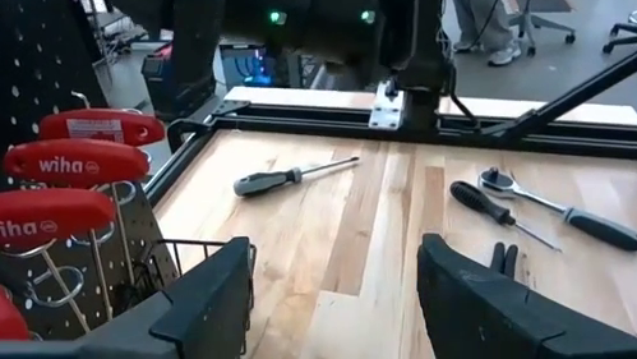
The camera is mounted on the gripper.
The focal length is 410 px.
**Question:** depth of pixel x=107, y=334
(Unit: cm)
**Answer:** 5.7

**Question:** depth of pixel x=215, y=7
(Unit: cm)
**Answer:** 18.6

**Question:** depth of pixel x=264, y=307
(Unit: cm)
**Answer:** 45.0

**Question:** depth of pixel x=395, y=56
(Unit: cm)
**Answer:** 32.9

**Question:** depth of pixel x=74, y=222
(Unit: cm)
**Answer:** 18.4

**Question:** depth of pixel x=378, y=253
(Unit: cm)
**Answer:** 50.6

